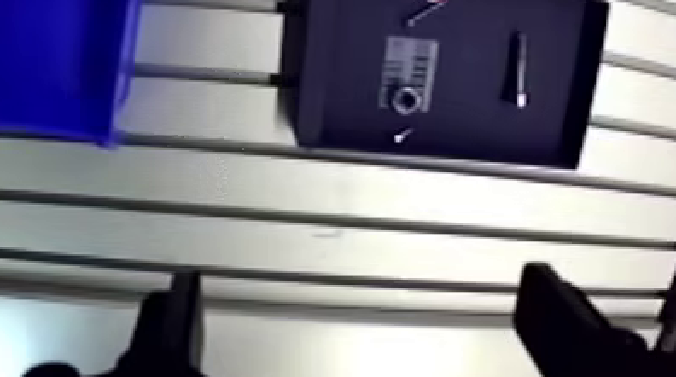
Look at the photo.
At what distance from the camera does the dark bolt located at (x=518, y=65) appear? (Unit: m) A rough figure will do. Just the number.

0.44

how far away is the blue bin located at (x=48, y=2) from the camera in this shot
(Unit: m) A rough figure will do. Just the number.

0.39

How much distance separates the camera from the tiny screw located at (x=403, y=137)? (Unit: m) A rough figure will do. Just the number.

0.46

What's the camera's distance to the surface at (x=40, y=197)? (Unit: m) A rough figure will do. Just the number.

0.45

